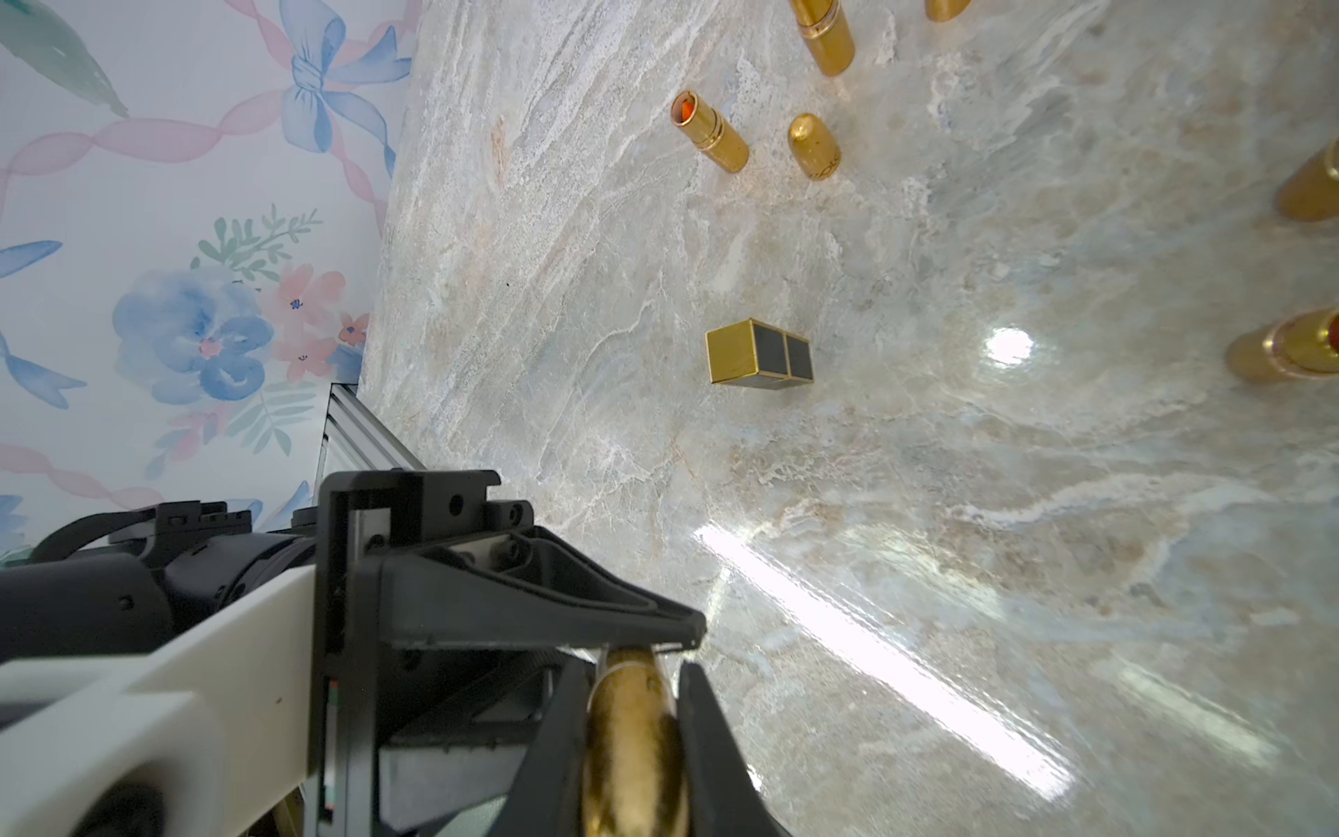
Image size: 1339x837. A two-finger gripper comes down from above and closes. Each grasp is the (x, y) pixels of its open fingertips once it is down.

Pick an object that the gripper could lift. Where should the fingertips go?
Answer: [[691, 169], [739, 100]]

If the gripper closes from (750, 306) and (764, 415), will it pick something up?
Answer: Yes

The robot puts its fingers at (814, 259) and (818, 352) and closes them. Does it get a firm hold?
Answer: No

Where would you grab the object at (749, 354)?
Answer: [[746, 313], [773, 409]]

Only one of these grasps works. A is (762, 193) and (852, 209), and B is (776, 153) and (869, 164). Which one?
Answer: B

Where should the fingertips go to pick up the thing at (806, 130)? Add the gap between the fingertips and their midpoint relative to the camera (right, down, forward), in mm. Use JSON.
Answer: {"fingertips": [[787, 188], [856, 125]], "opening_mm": 40, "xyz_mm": [94, -127, 244]}

